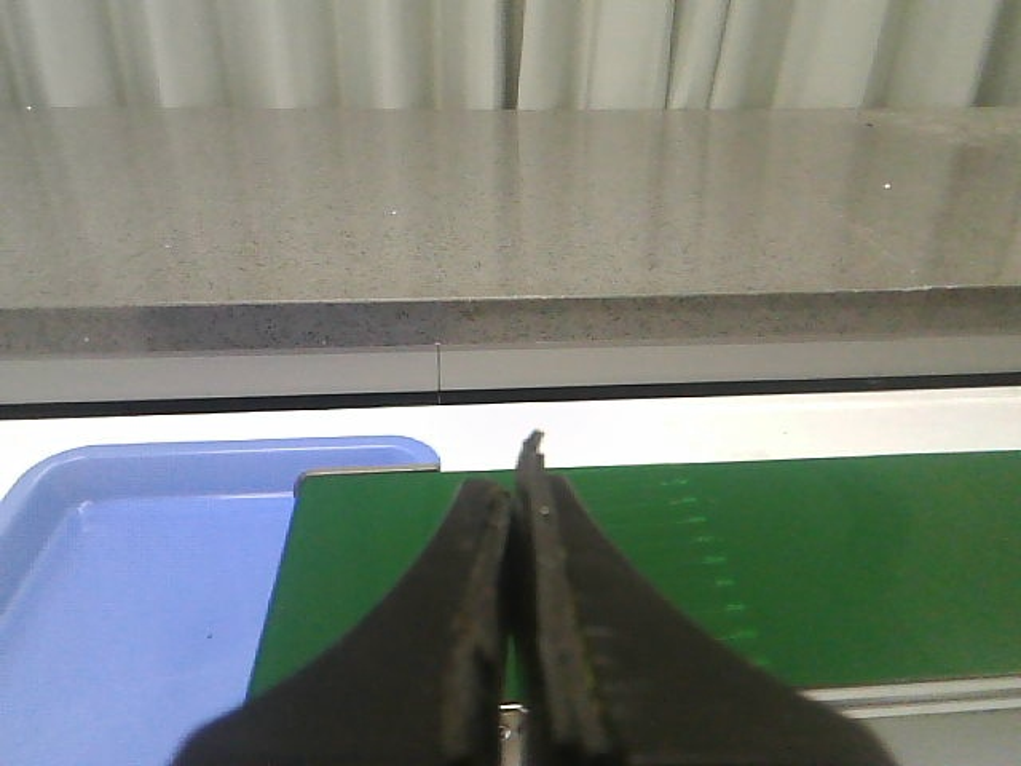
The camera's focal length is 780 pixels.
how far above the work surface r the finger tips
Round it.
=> The tips are 17cm up.
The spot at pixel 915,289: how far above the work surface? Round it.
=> It's 0cm up.
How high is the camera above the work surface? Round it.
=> The camera is at 25cm.
